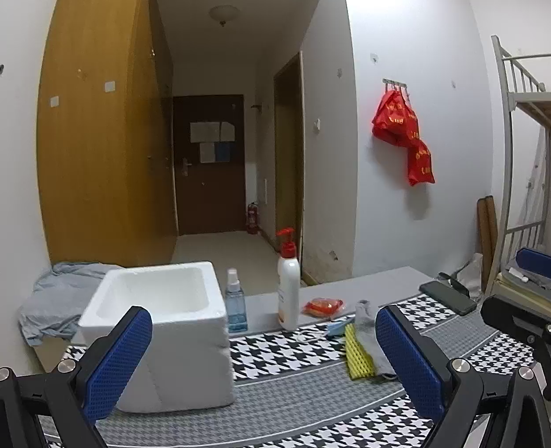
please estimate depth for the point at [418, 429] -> ~25 centimetres.
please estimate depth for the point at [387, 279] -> ~72 centimetres.
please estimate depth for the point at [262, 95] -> ~332 centimetres.
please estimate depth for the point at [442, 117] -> ~161 centimetres.
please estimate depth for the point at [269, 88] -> ~303 centimetres.
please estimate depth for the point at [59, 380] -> ~5 centimetres.
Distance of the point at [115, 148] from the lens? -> ~121 centimetres.
